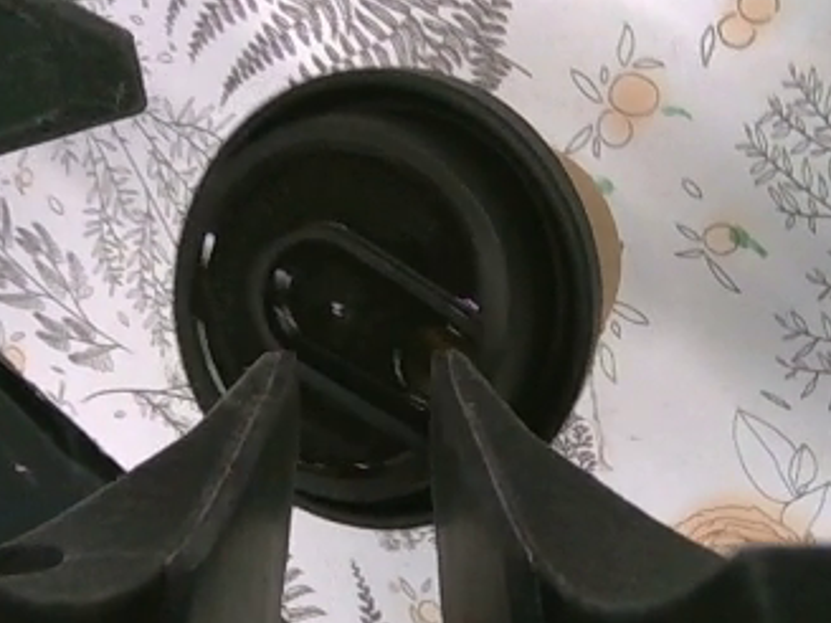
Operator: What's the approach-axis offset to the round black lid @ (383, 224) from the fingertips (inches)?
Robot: 1.4 inches
